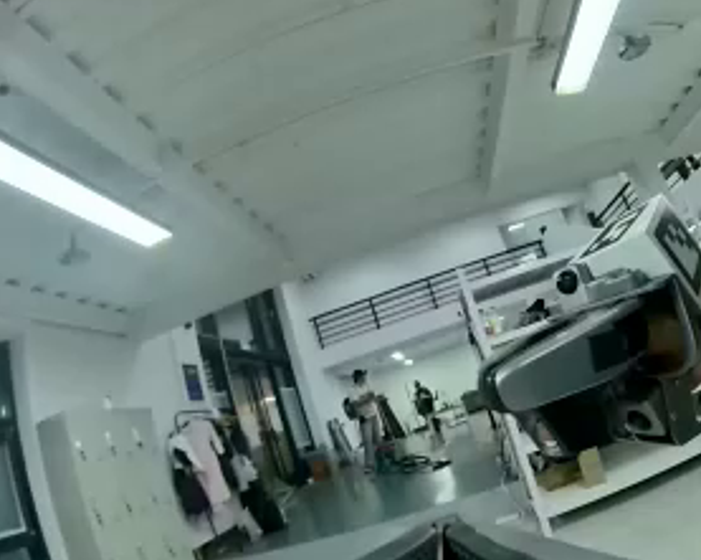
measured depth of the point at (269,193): 115 in
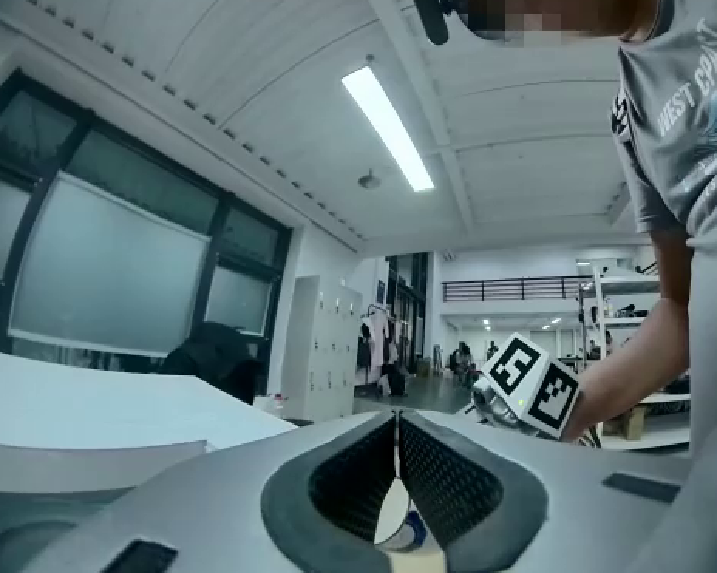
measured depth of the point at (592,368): 7 in
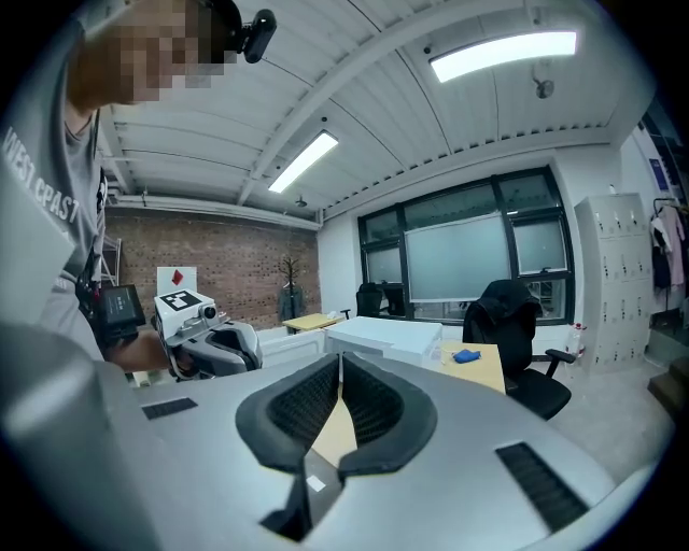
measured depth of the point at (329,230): 150 in
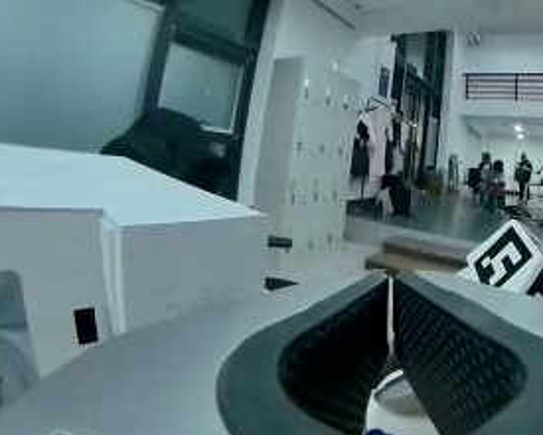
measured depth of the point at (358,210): 155 in
